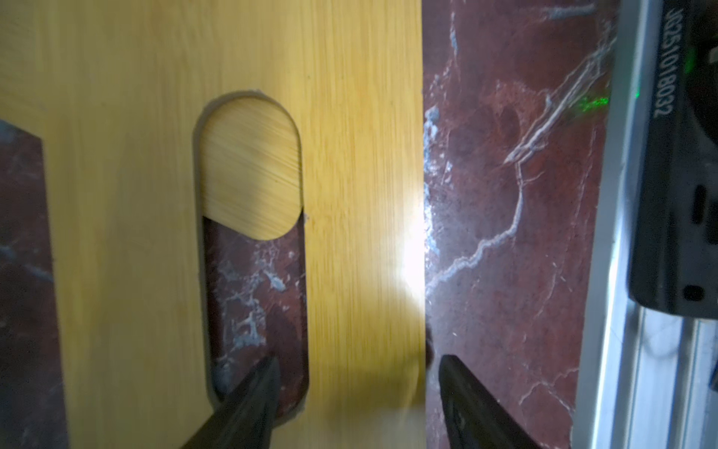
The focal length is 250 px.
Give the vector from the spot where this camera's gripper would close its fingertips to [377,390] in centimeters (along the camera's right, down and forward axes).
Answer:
(0.7, 0.9, 0.1)

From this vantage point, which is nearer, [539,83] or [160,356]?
[160,356]

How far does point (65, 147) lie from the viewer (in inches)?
3.23

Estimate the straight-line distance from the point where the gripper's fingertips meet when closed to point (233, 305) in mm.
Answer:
52

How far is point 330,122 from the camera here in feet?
0.300

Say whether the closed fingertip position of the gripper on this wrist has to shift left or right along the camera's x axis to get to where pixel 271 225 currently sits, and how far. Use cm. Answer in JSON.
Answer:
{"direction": "left", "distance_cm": 3.3}

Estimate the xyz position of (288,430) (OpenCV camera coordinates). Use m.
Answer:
(-0.026, 0.072, 0.093)

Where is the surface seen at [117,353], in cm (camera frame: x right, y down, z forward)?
(-8.2, 4.1, 8.6)

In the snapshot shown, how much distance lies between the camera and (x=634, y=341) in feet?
0.380

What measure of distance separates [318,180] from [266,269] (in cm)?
3.8

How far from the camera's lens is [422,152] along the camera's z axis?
95mm

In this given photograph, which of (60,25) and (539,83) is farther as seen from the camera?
(539,83)

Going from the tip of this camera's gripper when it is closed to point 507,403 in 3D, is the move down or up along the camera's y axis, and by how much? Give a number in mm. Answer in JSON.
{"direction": "down", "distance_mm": 24}

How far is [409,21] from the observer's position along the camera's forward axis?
0.093 metres

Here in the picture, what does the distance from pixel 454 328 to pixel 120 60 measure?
153mm

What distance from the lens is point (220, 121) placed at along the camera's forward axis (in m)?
0.091

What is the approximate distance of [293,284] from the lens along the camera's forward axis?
0.098 metres

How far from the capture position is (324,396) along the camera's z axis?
0.307 ft

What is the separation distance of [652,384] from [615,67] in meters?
0.139

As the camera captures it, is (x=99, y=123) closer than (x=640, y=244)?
Yes

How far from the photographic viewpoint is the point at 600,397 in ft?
0.376

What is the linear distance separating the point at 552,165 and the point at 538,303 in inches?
2.27

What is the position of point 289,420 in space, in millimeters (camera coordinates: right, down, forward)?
(-26, 68, 93)

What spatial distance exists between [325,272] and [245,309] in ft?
0.112

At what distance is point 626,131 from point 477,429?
0.452 feet
